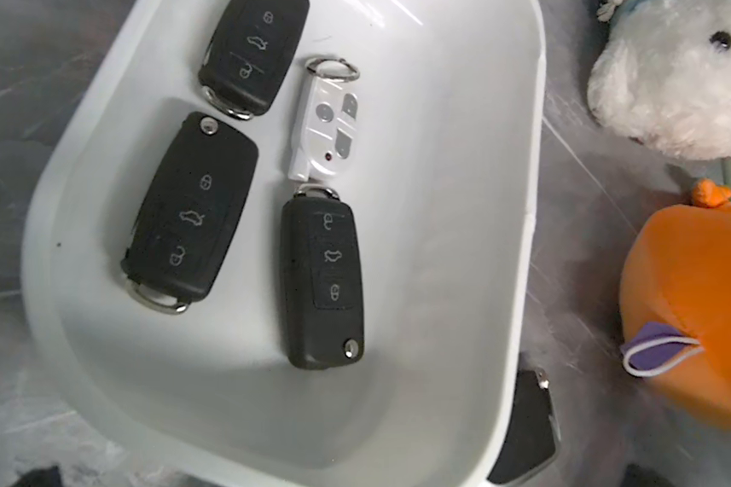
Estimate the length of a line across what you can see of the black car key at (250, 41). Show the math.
Actual span ≈ 3.4 cm
Edge pixels: (216, 26), (292, 61)
Span in pixels = √((292 − 216)² + (61 − 26)²) = 84 px
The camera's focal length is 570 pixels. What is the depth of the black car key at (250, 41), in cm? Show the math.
Distance from the camera = focal length × actual span / span in pixels = 570 × 3.4 / 84 = 23.1 cm
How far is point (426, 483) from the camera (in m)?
0.184
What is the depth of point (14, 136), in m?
0.195
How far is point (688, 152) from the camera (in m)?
0.401
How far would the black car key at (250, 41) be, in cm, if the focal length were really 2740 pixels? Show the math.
Distance from the camera = focal length × actual span / span in pixels = 2740 × 3.4 / 84 = 110.9 cm
